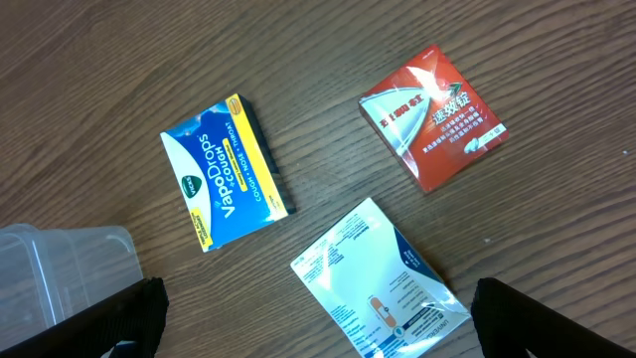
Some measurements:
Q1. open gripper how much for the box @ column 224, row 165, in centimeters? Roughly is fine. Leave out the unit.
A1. 8

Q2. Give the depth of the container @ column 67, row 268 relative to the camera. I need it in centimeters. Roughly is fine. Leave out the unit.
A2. 22

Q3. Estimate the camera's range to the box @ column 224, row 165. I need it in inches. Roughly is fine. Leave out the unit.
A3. 11

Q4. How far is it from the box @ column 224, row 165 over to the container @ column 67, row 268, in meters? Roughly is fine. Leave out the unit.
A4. 0.13

